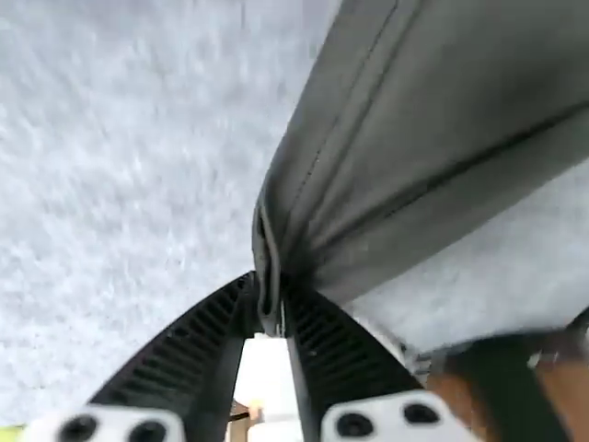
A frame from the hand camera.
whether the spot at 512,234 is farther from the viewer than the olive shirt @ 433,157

yes

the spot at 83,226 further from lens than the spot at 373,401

yes

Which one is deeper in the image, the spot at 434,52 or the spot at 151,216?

The spot at 151,216 sits farther back.

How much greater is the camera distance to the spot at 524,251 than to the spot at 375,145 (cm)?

It's 4.8 centimeters farther away.

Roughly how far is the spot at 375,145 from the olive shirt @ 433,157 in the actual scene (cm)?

Approximately 2.5 centimeters.

